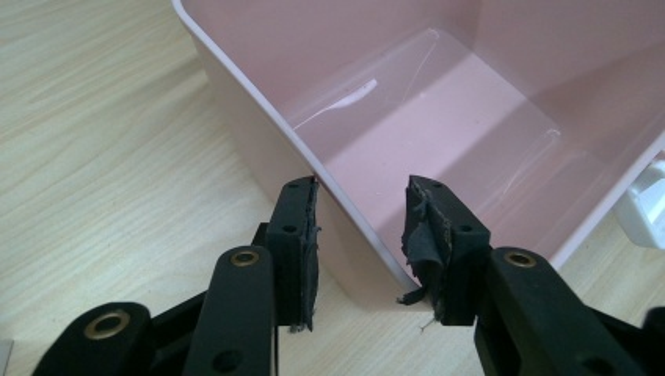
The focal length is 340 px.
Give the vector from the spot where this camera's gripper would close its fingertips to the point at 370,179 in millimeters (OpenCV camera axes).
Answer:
(17, -14, 123)

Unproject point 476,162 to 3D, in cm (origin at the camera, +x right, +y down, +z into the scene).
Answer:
(10.4, -1.9, 24.7)

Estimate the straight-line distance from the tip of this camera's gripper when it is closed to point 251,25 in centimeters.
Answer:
12.4

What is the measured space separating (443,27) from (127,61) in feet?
0.840

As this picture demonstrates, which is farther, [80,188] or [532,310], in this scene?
[80,188]

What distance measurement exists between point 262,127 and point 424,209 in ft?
0.187

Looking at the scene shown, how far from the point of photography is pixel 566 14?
211 mm

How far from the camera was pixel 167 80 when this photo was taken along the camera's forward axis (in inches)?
10.07

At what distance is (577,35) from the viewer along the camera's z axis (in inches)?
8.39

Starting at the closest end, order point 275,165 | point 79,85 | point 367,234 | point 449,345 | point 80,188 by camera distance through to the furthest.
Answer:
1. point 367,234
2. point 275,165
3. point 449,345
4. point 80,188
5. point 79,85

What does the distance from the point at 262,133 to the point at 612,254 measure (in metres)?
0.249

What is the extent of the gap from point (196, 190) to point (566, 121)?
272mm

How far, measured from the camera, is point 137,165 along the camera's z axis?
0.753 ft

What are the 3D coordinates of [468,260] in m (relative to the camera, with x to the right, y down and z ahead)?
(0.030, 0.016, 0.074)

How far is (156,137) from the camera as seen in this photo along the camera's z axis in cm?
23.8

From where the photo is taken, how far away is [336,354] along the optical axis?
195 mm

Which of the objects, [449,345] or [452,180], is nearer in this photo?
[449,345]

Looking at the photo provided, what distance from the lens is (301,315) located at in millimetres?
76

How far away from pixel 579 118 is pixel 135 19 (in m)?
0.351

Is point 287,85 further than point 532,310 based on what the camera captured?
Yes

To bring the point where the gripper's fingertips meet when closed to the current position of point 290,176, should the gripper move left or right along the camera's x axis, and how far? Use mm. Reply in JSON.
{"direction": "left", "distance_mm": 25}

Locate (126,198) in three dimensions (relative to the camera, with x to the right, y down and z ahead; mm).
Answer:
(-134, 6, 221)

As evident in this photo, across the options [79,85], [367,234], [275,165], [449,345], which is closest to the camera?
[367,234]

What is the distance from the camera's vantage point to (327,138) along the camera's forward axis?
24.6 cm

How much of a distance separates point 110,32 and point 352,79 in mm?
197

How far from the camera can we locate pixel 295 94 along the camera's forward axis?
24.5 centimetres

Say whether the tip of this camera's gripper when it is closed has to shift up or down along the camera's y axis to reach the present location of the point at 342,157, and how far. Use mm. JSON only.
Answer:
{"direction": "up", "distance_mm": 29}
